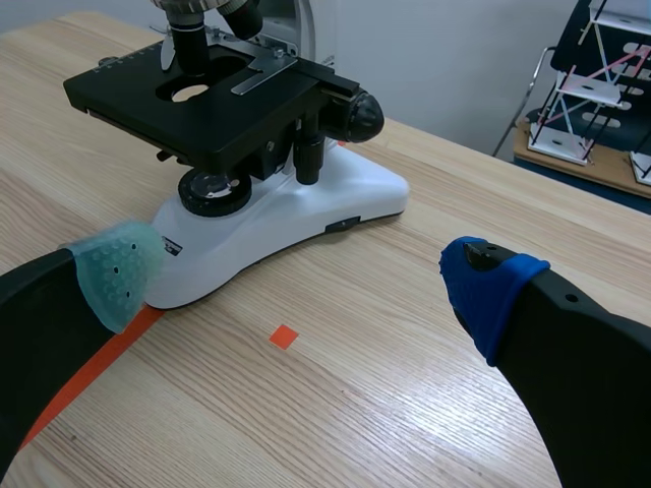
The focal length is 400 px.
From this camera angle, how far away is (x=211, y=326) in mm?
359

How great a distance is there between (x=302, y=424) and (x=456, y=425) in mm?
123

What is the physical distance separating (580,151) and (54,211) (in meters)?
1.21

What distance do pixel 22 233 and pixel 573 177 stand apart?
1.19 m

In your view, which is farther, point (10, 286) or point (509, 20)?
point (509, 20)

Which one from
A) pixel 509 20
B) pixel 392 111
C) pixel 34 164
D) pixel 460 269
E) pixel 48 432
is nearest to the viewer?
pixel 460 269

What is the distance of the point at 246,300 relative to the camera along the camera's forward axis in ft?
1.25

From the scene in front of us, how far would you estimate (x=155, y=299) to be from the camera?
348 mm

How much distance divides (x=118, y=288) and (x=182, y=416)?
0.25 metres

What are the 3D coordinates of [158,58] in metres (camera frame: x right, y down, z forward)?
(-0.131, -0.139, 0.297)

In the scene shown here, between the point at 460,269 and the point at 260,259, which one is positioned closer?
the point at 460,269

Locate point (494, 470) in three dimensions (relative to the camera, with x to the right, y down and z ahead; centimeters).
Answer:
(12.3, 17.3, 29.8)

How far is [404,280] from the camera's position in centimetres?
41.1

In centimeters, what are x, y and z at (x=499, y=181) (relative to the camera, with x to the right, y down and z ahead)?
(22.5, -8.1, 53.1)

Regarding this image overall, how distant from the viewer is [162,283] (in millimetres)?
339

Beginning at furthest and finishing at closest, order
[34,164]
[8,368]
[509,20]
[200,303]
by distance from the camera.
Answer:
[509,20], [34,164], [200,303], [8,368]

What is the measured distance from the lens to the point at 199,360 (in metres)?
0.34

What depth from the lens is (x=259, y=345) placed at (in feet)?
1.15

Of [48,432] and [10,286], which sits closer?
[10,286]

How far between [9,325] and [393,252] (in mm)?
382

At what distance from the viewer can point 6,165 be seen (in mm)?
481

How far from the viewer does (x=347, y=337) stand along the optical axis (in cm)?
36.3

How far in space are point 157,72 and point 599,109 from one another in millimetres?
1256
